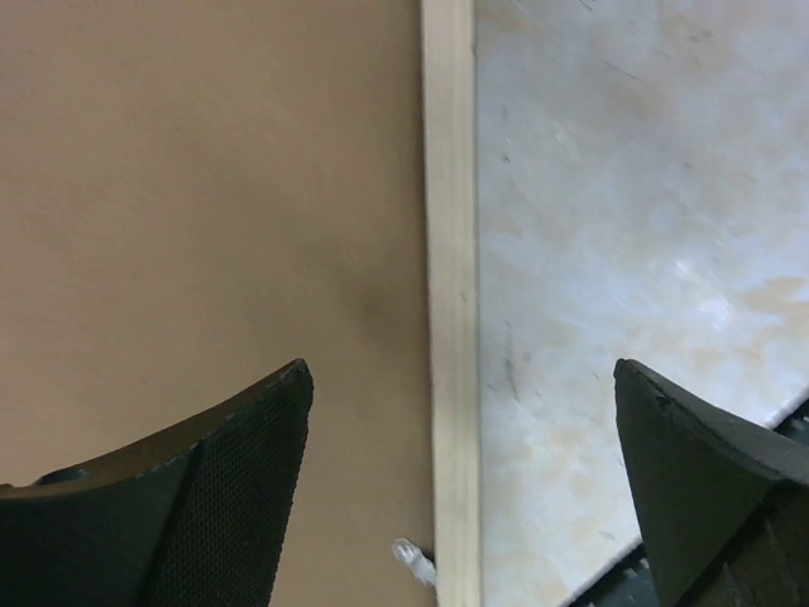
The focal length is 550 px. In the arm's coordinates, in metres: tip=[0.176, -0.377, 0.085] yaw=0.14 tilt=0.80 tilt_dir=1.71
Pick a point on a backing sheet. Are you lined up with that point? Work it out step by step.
Backing sheet: pixel (147, 191)
Spot straight below the gripper: (462, 339)
Offset right in the picture ≈ -0.117 m
Offset up in the picture ≈ 0.056 m
Picture right, in the arm's axes = (cos(yaw), sin(yaw)) = (cos(0.14), sin(0.14)) = (0.990, 0.140)
Picture up, in the arm's axes = (-sin(yaw), cos(yaw)) = (-0.140, 0.990)
Move = offset right · picture right + offset up · picture up = -0.117 · (0.990, 0.140) + 0.056 · (-0.140, 0.990) = (-0.124, 0.039) m
New position = tip + move = (0.176, -0.377) + (-0.124, 0.039) = (0.052, -0.338) m
Distance to move = √((-0.124)² + 0.039²) = 0.130 m
Lined up (within 0.02 m)? 0.130 ≥ 0.02, so no
